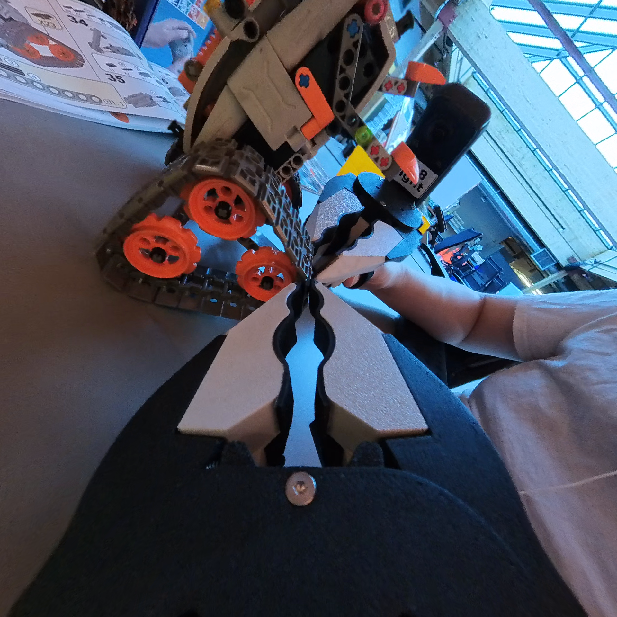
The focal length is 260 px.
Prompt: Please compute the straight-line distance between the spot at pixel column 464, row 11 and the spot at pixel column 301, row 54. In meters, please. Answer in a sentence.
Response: From the spot at pixel column 464, row 11 to the spot at pixel column 301, row 54 it is 7.715 meters.

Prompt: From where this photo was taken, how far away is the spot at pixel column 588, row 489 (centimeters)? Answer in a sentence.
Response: Seen from the camera, the spot at pixel column 588, row 489 lies at a depth of 21.3 centimeters.

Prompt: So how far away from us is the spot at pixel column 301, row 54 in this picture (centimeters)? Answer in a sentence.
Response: The z-distance from the camera to the spot at pixel column 301, row 54 is 9.7 centimeters.

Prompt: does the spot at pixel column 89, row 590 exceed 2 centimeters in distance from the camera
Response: yes

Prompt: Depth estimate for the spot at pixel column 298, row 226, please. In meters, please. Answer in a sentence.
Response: The depth of the spot at pixel column 298, row 226 is 0.141 meters.

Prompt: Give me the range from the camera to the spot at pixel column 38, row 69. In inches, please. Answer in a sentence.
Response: The estimated depth of the spot at pixel column 38, row 69 from the camera is 7.0 inches.

